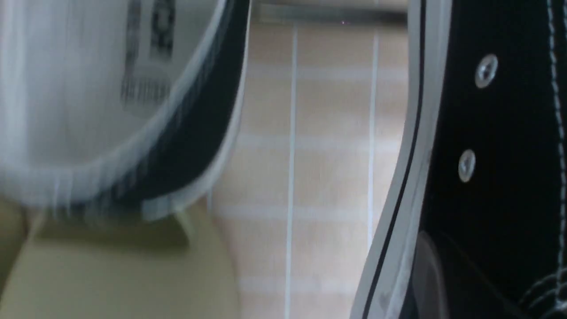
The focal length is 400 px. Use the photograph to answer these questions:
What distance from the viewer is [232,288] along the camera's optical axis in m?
0.229

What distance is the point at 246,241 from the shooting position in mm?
240

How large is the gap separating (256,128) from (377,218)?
0.298 feet

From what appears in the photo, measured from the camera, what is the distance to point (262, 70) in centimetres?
24.5

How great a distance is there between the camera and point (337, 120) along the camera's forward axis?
0.243 m

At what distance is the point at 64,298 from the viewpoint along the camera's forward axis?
18.9cm

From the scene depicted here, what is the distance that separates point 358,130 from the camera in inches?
9.58

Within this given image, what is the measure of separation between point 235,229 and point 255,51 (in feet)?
0.357

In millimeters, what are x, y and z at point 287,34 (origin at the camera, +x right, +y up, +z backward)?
(-3, 81, -246)

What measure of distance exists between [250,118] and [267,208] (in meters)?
0.056

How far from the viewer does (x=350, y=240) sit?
0.240 meters

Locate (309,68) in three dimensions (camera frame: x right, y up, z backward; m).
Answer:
(0.011, 0.060, -0.245)

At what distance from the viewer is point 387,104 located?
0.244m

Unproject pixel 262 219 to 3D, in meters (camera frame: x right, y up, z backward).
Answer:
(-0.017, -0.032, -0.241)

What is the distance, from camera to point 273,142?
243mm

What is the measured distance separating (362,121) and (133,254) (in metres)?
0.147

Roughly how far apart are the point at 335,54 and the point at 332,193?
0.278 feet

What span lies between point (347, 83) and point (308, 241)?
98mm
